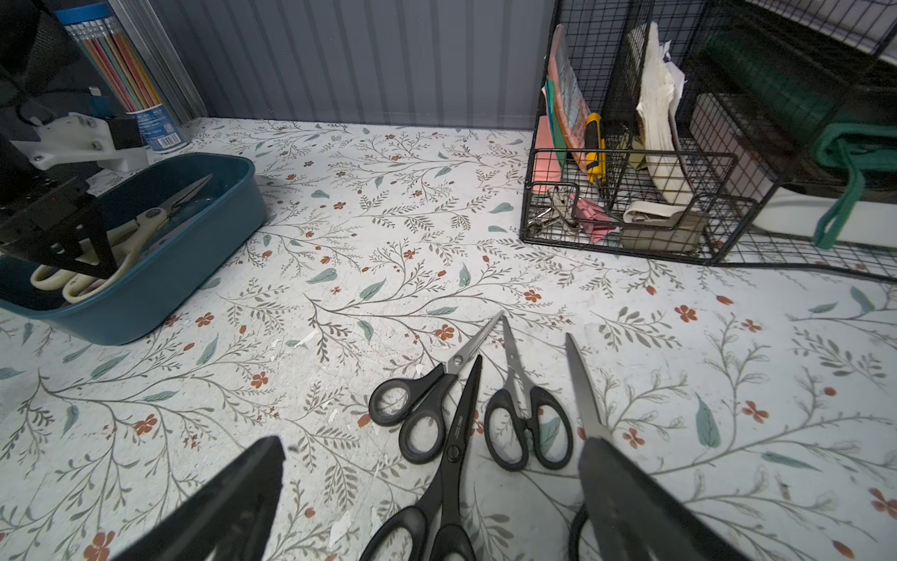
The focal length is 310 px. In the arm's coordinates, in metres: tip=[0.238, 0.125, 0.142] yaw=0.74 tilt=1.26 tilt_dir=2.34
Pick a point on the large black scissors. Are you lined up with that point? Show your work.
Large black scissors: at (425, 390)
Going straight down, the gripper lands at: (456, 534)
Gap right in the image ≈ -0.021 m
Gap up in the image ≈ 0.083 m
Image right, in the arm's axes = (cos(yaw), sin(yaw)) = (cos(0.74), sin(0.74)) = (0.738, 0.674)
Image up, in the arm's axes = (-sin(yaw), cos(yaw)) = (-0.674, 0.738)
Move = gap right × image right + gap up × image up = -0.021 × (0.738, 0.674) + 0.083 × (-0.674, 0.738) = (-0.071, 0.047) m
New position = tip + move = (0.238, 0.125) + (-0.071, 0.047) = (0.167, 0.172) m
Length of the move = √((-0.071)² + 0.047²) = 0.085 m
Lined up (within 0.02 m)? 0.085 ≥ 0.02, so no
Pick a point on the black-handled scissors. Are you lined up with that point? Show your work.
Black-handled scissors: at (416, 517)
Going straight down, the gripper lands at: (456, 534)
Gap right in the image ≈ -0.024 m
Gap up in the image ≈ 0.009 m
Image right, in the arm's axes = (cos(yaw), sin(yaw)) = (cos(0.74), sin(0.74)) = (0.738, 0.674)
Image up, in the arm's axes = (-sin(yaw), cos(yaw)) = (-0.674, 0.738)
Move = gap right × image right + gap up × image up = -0.024 × (0.738, 0.674) + 0.009 × (-0.674, 0.738) = (-0.024, -0.010) m
New position = tip + move = (0.238, 0.125) + (-0.024, -0.010) = (0.214, 0.115) m
Length of the move = √((-0.024)² + (-0.010)²) = 0.026 m
Lined up (within 0.02 m)? 0.026 ≥ 0.02, so no
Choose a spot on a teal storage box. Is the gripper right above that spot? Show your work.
Teal storage box: at (119, 314)
Going straight down, the gripper lands at: (456, 534)
Gap right in the image ≈ -0.288 m
Gap up in the image ≈ 0.138 m
Image right, in the arm's axes = (cos(yaw), sin(yaw)) = (cos(0.74), sin(0.74)) = (0.738, 0.674)
Image up, in the arm's axes = (-sin(yaw), cos(yaw)) = (-0.674, 0.738)
Move = gap right × image right + gap up × image up = -0.288 × (0.738, 0.674) + 0.138 × (-0.674, 0.738) = (-0.306, -0.092) m
New position = tip + move = (0.238, 0.125) + (-0.306, -0.092) = (-0.068, 0.033) m
Length of the move = √((-0.306)² + (-0.092)²) = 0.320 m
Lined up (within 0.02 m)? 0.320 ≥ 0.02, so no
